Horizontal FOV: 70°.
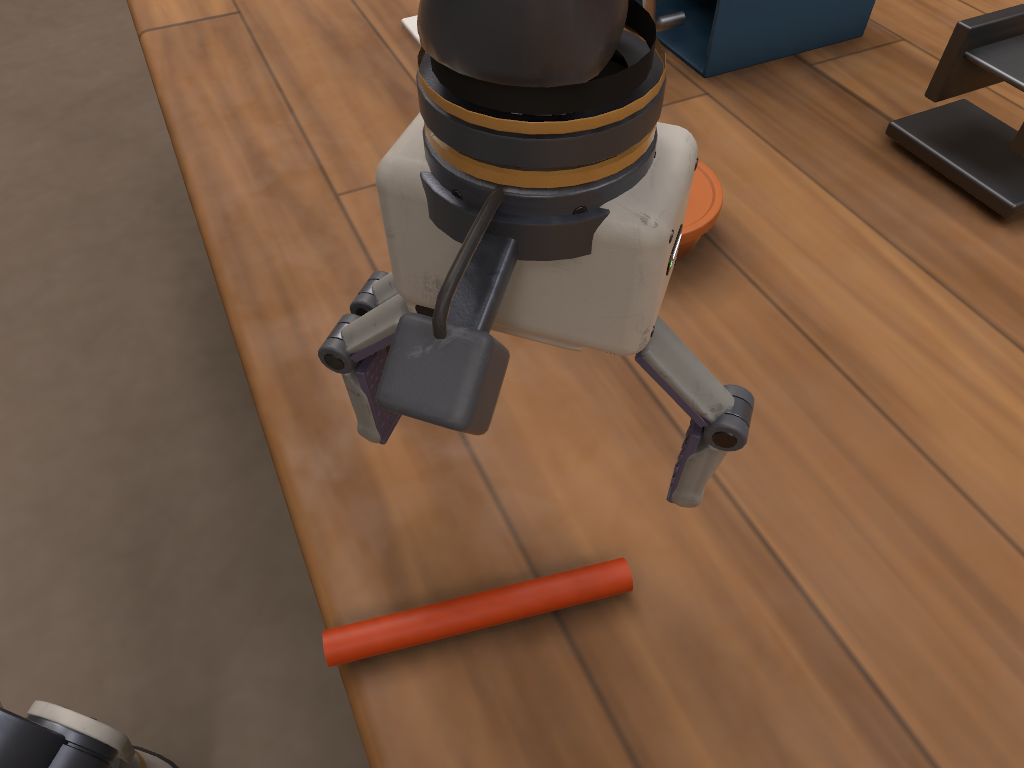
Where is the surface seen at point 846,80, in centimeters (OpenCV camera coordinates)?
(29.3, -26.6, 64.5)

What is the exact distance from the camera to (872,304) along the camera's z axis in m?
0.47

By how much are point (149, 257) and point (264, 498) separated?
77.4 centimetres

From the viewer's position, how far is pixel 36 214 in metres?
1.85

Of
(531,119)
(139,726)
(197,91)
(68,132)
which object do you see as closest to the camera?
(531,119)

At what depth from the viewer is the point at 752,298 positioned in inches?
18.65

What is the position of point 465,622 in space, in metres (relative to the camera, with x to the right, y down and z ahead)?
(-0.021, 0.106, 0.326)

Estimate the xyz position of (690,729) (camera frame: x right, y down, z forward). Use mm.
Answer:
(75, 145, 310)

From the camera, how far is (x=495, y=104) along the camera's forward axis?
0.553 feet

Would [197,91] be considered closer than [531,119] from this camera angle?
No

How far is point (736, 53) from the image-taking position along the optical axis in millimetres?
642

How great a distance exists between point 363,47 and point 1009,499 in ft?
2.05

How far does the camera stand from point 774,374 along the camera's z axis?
0.43 metres

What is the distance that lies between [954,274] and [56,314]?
1.73 meters

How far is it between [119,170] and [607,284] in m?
2.14

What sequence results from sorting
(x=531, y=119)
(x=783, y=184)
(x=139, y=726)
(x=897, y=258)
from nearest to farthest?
(x=531, y=119) → (x=897, y=258) → (x=783, y=184) → (x=139, y=726)

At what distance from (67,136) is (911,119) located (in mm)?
2218

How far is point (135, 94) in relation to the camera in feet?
7.26

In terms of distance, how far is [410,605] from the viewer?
34.5 cm

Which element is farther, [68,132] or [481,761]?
[68,132]

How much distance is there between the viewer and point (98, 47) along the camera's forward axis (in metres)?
2.40

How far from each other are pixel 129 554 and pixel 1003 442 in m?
1.28
